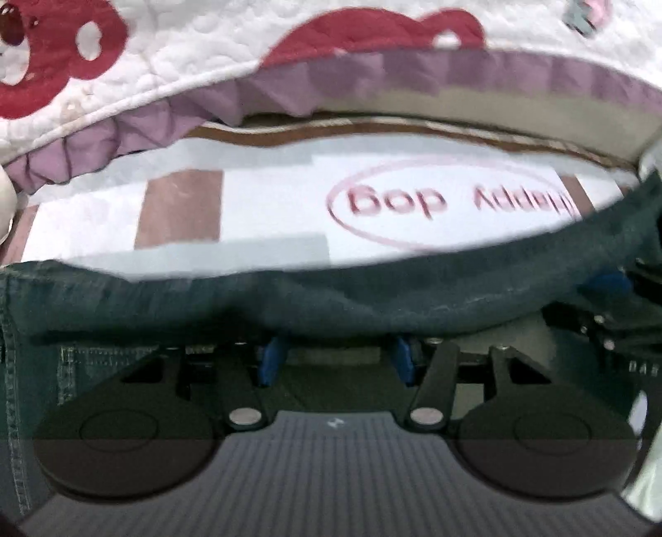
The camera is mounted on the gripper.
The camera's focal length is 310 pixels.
Operator: Is it point (408, 93) or point (435, 386) that's farther from the camera? Answer in a sentence.
Robot: It's point (408, 93).
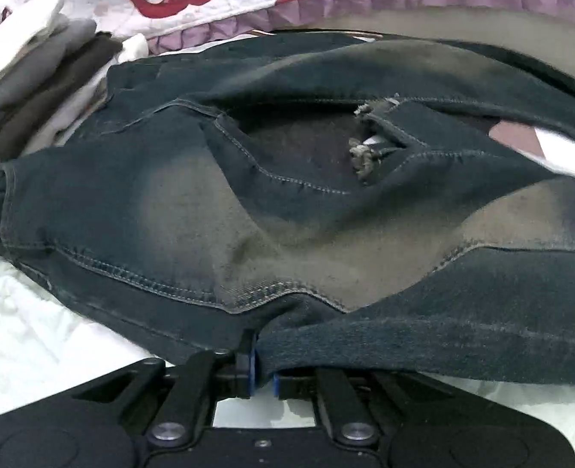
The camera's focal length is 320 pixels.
Operator: Is it point (208, 379) or point (272, 467) that's farther from the camera? Answer in a sentence.
Robot: It's point (208, 379).
